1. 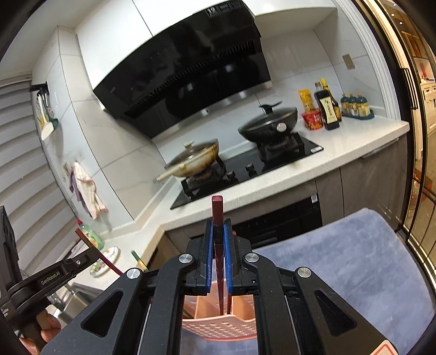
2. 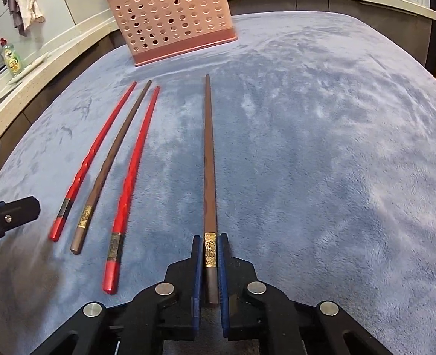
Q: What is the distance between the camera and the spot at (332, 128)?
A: 0.160 m
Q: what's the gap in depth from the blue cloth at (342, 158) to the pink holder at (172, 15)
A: 0.153 m
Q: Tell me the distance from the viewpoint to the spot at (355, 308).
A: 0.085 m
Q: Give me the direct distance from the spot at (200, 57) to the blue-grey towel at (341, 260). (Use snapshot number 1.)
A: 0.906 m
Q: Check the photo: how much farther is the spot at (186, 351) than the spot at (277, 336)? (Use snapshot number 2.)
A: 0.037 m
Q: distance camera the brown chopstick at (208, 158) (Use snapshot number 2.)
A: 0.166 m
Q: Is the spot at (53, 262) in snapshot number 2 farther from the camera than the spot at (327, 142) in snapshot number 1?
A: no
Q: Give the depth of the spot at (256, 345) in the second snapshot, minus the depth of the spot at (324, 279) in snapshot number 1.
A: -0.163 m
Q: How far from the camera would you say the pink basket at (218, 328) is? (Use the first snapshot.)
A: 0.188 m
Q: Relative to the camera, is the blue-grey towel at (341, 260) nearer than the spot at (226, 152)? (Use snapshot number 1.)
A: yes
